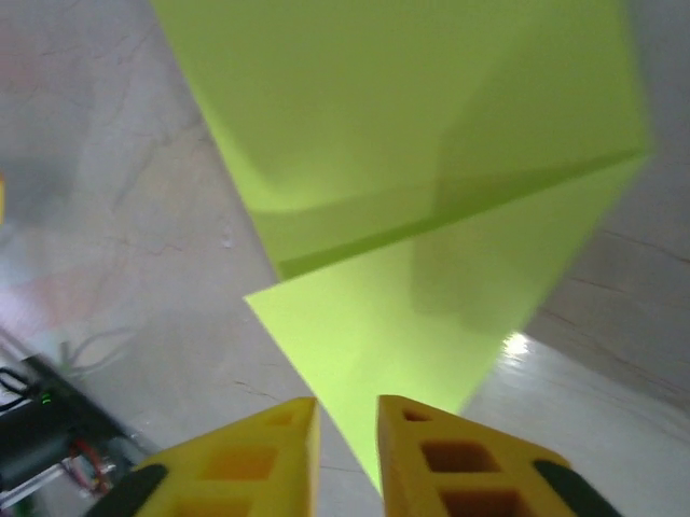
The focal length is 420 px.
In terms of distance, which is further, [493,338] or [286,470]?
[493,338]

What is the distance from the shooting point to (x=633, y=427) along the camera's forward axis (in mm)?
93

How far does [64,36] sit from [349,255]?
18.1cm

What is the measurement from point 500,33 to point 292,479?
0.299 feet

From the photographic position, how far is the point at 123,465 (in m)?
0.34

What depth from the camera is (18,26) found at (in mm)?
223

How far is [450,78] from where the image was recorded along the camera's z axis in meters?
0.10

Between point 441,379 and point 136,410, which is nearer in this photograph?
point 441,379

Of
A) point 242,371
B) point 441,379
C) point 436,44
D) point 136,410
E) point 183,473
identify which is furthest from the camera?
point 136,410

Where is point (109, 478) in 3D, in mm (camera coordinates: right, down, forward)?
(-201, 191, 365)

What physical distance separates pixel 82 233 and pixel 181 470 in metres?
0.24

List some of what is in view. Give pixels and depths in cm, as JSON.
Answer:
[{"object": "paper plane", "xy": [431, 215], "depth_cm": 10.8}]

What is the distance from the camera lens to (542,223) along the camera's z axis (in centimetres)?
9.2

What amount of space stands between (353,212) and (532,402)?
6.9cm

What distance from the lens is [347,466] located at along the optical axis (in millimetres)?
163

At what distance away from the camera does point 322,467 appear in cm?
17.3

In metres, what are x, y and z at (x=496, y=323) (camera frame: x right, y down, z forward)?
(0.039, 0.016, 0.106)

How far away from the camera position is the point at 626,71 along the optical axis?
76 millimetres
